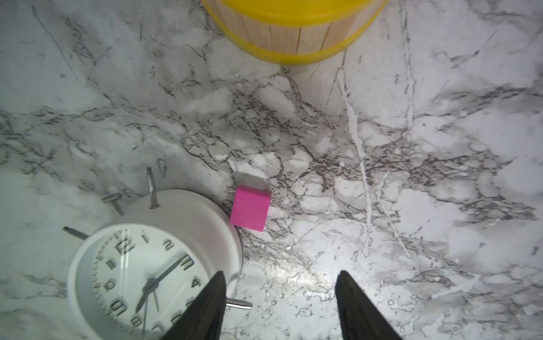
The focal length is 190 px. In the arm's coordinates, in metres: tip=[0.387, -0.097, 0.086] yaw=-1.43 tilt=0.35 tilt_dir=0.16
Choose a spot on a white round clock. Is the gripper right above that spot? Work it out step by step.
White round clock: pixel (147, 265)
Going straight down, the gripper lands at: (278, 222)
Offset right in the picture ≈ -0.094 m
Offset up in the picture ≈ -0.014 m
Picture right, in the arm's axes = (cos(yaw), sin(yaw)) = (cos(-1.43), sin(-1.43)) = (0.140, -0.990)
Picture up, in the arm's axes = (-sin(yaw), cos(yaw)) = (0.990, 0.140)
Move = offset right × picture right + offset up × picture up = -0.094 × (0.140, -0.990) + (-0.014) × (0.990, 0.140) = (-0.027, 0.091) m
New position = tip + move = (0.387, -0.097) + (-0.027, 0.091) = (0.360, -0.006) m
Distance to move = √((-0.027)² + 0.091²) = 0.095 m
Lined up (within 0.02 m)? 0.095 ≥ 0.02, so no
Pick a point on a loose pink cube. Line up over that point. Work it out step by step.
Loose pink cube: pixel (250, 210)
Going straight down, the gripper lands at: (278, 222)
Offset right in the picture ≈ -0.023 m
Offset up in the picture ≈ 0.015 m
Picture right, in the arm's axes = (cos(yaw), sin(yaw)) = (cos(-1.43), sin(-1.43)) = (0.140, -0.990)
Picture up, in the arm's axes = (-sin(yaw), cos(yaw)) = (0.990, 0.140)
Move = offset right × picture right + offset up × picture up = -0.023 × (0.140, -0.990) + 0.015 × (0.990, 0.140) = (0.012, 0.025) m
New position = tip + move = (0.387, -0.097) + (0.012, 0.025) = (0.399, -0.072) m
Distance to move = √(0.012² + 0.025²) = 0.028 m
Lined up already (within 0.02 m)? 0.028 ≥ 0.02, so no
